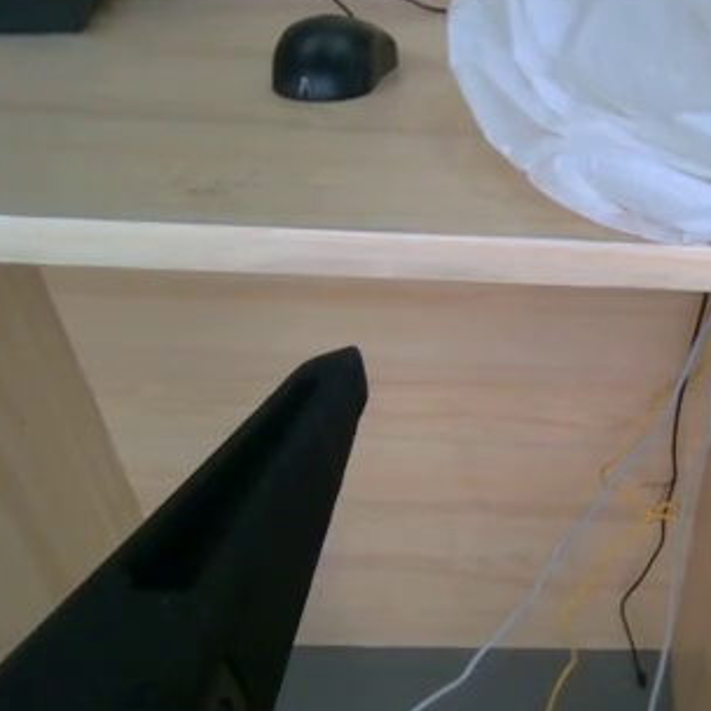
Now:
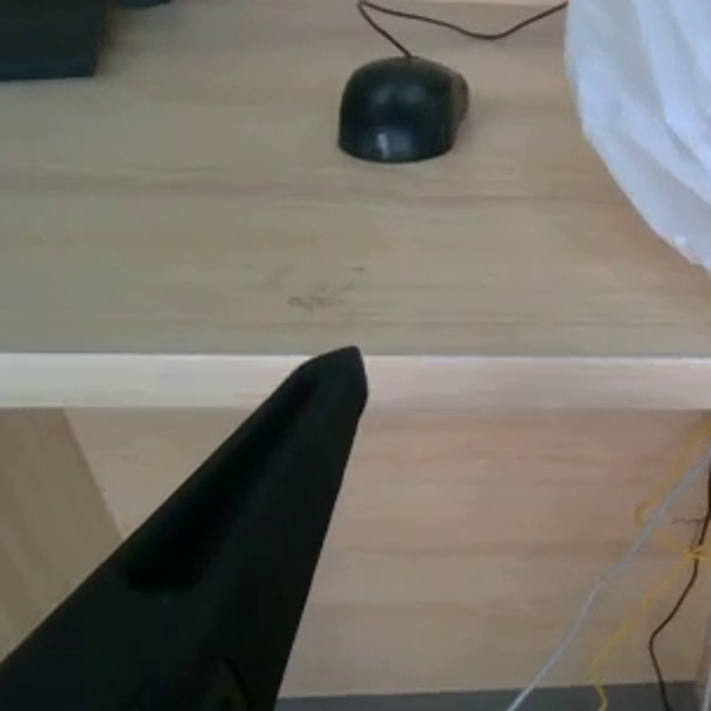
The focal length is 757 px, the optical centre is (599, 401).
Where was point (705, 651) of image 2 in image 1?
[668, 614]
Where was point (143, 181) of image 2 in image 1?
[104, 106]
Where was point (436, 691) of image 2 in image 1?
[418, 644]
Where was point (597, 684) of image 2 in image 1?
[571, 647]
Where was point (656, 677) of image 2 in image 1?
[628, 643]
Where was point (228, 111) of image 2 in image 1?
[189, 59]
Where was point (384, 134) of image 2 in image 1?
[307, 77]
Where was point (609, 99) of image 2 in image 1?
[472, 41]
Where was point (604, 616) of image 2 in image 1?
[576, 578]
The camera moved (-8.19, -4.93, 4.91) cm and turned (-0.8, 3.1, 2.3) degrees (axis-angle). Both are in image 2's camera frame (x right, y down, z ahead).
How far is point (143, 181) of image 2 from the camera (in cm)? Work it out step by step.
Same point in image 1: (104, 106)
Lens distortion: small
Without the rotation = (104, 106) rotated by (0.8, -3.1, -2.3) degrees = (28, 104)
Parallax in x = 28 − 143 = -115 px
Pixels from centre = 28 − 599 = -571 px
Depth = (focal length × move right − pixels from centre × move ahead) / parallax = (757 × (-8.19) − (-571) × 4.91) / (-115) = (-6199.83 − (-2803.61)) / (-115) = -3396.22 / (-115) = 29.5 cm
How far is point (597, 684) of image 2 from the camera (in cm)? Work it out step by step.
Same point in image 1: (571, 647)
Lens distortion: small
Without the rotation = (571, 647) rotated by (0.8, -3.1, -2.3) degrees = (540, 638)
Parallax in x = 540 − 597 = -57 px
Pixels from centre = 540 − 599 = -59 px
Depth = (focal length × move right − pixels from centre × move ahead) / parallax = (757 × (-8.19) − (-59) × 4.91) / (-57) = (-6199.83 − (-289.69)) / (-57) = -5910.14 / (-57) = 103.7 cm
